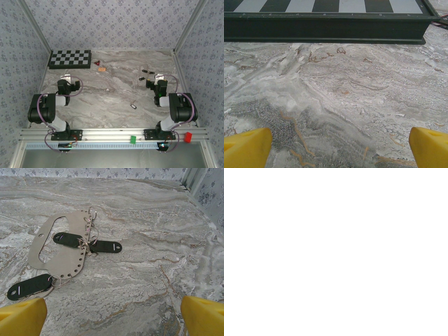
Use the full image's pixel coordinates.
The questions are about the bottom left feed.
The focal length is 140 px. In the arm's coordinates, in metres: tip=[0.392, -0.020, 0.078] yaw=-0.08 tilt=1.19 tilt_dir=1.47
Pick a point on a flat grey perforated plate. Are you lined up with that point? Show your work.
Flat grey perforated plate: at (66, 262)
Spot straight below the gripper: (110, 327)
Error right in the image ~ -0.060 m
Error up in the image ~ 0.077 m
Image right, in the arm's axes = (cos(yaw), sin(yaw)) = (cos(-0.08), sin(-0.08)) = (0.997, -0.080)
Image up, in the arm's axes = (-sin(yaw), cos(yaw)) = (0.080, 0.997)
Move = error right * image right + error up * image up = -0.060 * (0.997, -0.080) + 0.077 * (0.080, 0.997) = (-0.054, 0.082) m
New position = tip + move = (0.392, -0.020) + (-0.054, 0.082) = (0.338, 0.062) m
Length of the move = sqrt((-0.054)**2 + 0.082**2) = 0.098 m
Lined up (within 0.02 m)? 0.098 >= 0.02, so no
